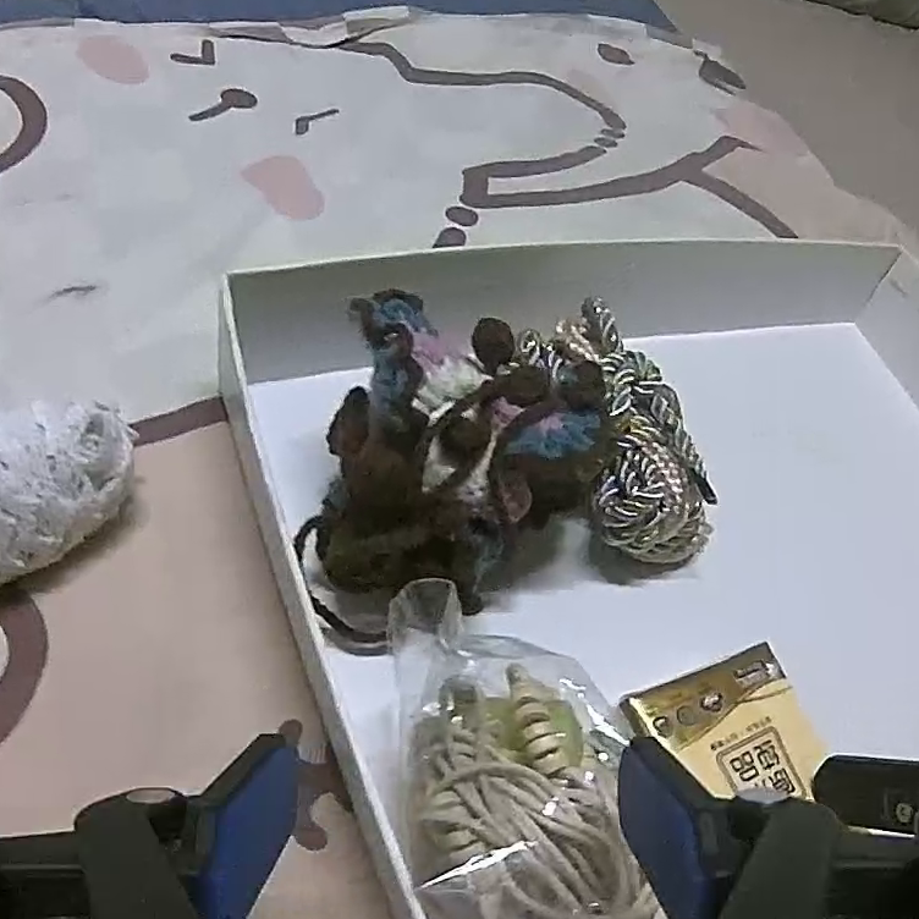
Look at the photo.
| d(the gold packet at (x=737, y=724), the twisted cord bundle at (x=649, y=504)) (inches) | 2.8 |
